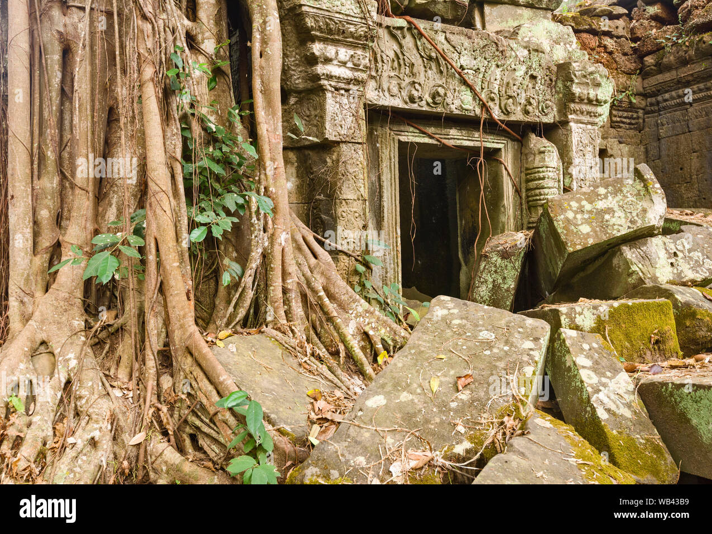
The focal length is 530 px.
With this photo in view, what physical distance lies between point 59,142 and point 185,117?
2.24 ft

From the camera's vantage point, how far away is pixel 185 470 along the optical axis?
218 centimetres

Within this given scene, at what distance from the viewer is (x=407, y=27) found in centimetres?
420

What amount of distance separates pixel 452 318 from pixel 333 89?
1981 mm

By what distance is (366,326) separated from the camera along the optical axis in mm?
3092

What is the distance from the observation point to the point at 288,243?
118 inches

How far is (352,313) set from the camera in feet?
10.3

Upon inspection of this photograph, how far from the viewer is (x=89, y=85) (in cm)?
286

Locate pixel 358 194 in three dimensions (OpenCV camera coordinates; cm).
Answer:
(2, -52, 382)

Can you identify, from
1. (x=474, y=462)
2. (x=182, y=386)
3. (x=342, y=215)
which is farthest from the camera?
(x=342, y=215)

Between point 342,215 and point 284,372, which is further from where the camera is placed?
point 342,215

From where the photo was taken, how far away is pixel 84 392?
241 centimetres

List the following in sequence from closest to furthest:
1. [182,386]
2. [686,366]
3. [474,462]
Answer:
[474,462] < [182,386] < [686,366]

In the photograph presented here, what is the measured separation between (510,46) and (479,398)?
3623mm

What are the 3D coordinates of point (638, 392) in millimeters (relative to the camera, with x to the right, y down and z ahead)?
(1290, 573, 2440)

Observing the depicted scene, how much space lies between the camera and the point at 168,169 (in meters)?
2.75

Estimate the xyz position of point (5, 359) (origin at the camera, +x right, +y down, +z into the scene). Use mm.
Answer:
(-1583, 419, 2407)

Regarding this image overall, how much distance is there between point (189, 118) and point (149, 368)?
1.38 meters

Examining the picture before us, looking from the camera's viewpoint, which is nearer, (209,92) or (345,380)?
(345,380)

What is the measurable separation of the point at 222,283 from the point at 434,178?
4.93 m

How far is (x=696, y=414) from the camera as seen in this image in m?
2.21

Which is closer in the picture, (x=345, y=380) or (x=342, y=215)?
(x=345, y=380)

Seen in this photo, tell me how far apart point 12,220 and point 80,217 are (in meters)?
0.32
